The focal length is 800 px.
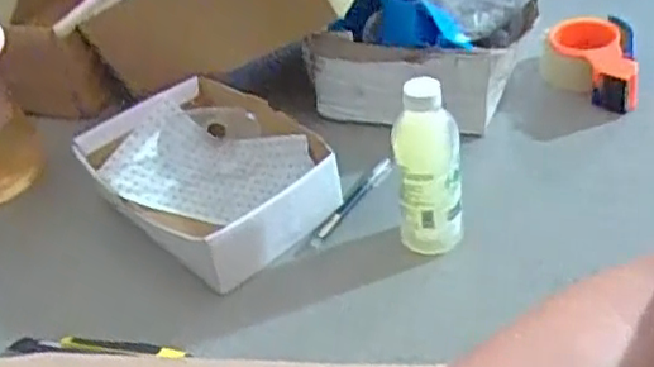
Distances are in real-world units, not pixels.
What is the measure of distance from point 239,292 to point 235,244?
0.164ft

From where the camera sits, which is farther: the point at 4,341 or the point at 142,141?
the point at 142,141

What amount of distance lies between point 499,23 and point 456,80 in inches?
4.49

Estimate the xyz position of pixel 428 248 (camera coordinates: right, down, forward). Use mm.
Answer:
(93, 60, 738)

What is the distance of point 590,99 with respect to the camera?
903 millimetres

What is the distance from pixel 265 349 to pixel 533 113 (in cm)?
42.3

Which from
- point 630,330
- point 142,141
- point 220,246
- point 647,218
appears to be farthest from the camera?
point 142,141

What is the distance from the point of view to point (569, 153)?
838 mm

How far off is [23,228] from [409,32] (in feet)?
1.499

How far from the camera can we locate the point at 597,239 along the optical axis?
2.632 ft

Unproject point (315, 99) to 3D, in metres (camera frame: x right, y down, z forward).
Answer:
(-0.013, -0.095, 0.905)

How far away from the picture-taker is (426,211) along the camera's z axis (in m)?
0.698

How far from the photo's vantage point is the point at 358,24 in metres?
0.912

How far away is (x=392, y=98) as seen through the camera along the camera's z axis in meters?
0.871

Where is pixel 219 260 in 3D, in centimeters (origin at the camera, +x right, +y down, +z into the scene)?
(-9.5, 6.8, 72.1)

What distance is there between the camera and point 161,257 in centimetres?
78.4

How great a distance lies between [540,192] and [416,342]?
0.205m

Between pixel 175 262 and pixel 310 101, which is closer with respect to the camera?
pixel 175 262

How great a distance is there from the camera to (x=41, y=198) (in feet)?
2.796

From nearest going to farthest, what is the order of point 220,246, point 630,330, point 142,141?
point 630,330 < point 220,246 < point 142,141

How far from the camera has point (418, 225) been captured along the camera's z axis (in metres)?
0.715

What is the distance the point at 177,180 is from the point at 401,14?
29.9 centimetres

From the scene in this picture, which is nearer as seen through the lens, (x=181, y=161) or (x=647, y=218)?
(x=647, y=218)
